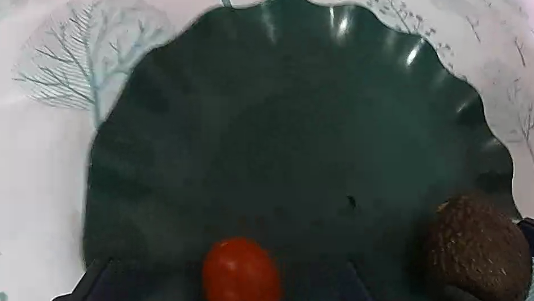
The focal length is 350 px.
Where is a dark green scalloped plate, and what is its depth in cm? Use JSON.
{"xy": [318, 132], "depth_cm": 17.9}
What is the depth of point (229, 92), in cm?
17.6
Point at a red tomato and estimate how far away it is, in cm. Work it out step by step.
Pixel: (242, 282)
Edge pixels: (204, 292), (278, 274)
Span in the image = √((278 - 204)² + (292 - 274)²) = 76 px
Real span ≈ 3.0 cm
Distance from the camera = focal length · real span / span in the image = 350 · 3.0 / 76 = 13.8 cm
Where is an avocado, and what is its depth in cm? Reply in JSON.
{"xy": [477, 251], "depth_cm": 12.0}
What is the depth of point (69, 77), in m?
0.18
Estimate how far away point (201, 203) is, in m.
0.16
